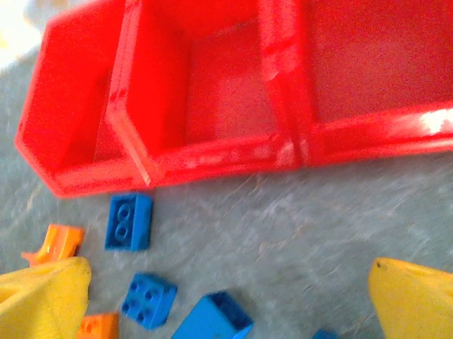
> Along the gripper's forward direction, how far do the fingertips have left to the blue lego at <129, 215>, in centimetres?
It's 12.9 cm.
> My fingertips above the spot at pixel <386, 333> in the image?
Yes.
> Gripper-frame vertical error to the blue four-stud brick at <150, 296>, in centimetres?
Shift 10.9 cm down.
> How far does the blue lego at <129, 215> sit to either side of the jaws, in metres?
Probably 0.087 m to the left.
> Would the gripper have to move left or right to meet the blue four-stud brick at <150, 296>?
Left!
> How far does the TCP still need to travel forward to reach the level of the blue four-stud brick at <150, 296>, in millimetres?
I'd say 77 mm.
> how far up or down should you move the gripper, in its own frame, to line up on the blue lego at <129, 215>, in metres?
The gripper should go 0.071 m down.
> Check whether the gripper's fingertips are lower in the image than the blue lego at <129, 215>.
Yes.
